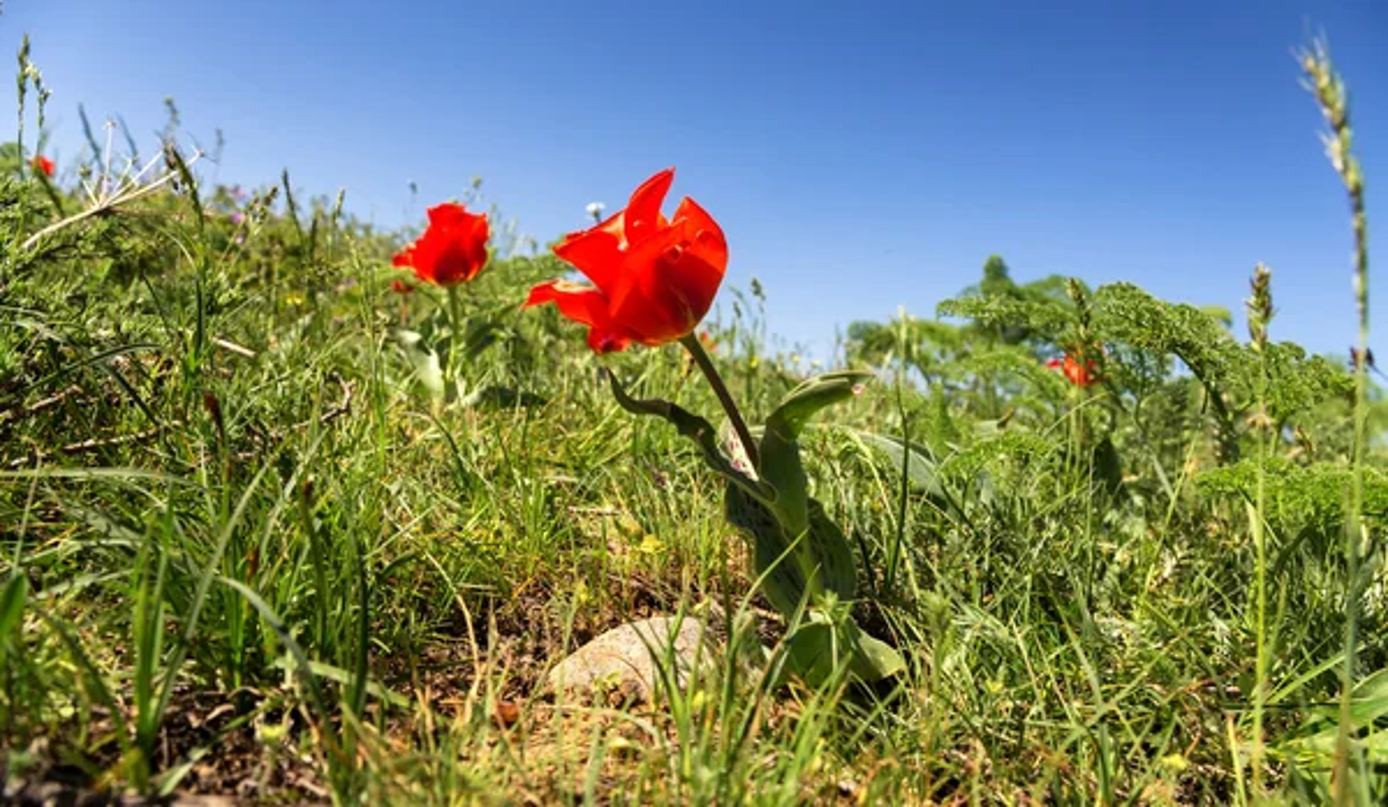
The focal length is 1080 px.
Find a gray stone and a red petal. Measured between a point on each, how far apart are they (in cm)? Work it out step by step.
Gray stone: pixel (635, 660), depth ≈ 46.0 cm
Red petal: pixel (584, 313), depth ≈ 43.4 cm
Gap across the image ≈ 14.7 cm
Depth gap = 46.0 − 43.4 = 2.6 cm
Straight-line distance = √(gap across the image² + depth gap²) = √(14.7² + 2.6²) = 14.9 cm
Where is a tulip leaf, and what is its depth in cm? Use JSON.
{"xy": [790, 440], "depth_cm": 43.0}
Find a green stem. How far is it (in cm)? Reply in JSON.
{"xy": [722, 396], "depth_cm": 42.2}
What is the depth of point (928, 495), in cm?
59.7
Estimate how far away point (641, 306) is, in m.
0.421
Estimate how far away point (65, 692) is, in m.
0.328
